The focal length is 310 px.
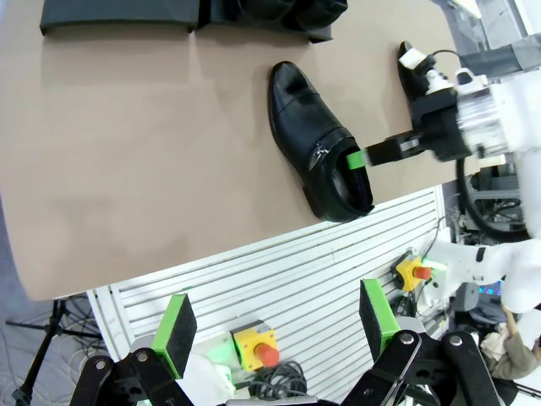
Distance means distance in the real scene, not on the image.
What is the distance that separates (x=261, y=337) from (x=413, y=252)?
0.55 meters

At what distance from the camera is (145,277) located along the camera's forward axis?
511 millimetres

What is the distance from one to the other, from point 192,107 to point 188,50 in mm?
93

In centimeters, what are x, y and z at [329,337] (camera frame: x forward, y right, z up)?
(71.8, 14.2, -32.5)

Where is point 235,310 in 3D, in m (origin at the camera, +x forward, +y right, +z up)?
(0.594, -0.075, -0.208)

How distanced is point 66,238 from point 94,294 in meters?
0.18

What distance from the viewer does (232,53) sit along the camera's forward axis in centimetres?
43.6

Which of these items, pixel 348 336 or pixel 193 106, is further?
pixel 348 336

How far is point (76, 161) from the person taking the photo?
0.34 meters

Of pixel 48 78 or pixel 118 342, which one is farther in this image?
pixel 118 342

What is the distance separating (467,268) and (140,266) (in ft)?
2.74

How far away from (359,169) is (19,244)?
0.49 meters

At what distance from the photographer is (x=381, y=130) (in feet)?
1.97

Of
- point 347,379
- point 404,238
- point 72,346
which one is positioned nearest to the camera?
point 347,379

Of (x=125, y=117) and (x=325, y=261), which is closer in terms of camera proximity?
(x=125, y=117)

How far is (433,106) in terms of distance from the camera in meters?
0.33

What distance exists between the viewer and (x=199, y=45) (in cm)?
41.0

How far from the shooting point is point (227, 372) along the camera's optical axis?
54.9 cm

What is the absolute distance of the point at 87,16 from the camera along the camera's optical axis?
0.27 metres

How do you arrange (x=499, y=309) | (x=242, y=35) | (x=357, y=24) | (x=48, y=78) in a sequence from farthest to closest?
(x=499, y=309) > (x=357, y=24) > (x=242, y=35) > (x=48, y=78)

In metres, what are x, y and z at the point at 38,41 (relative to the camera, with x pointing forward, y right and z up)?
(0.289, -0.327, 0.233)

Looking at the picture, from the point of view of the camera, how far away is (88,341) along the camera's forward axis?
1051 mm

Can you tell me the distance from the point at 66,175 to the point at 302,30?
395mm
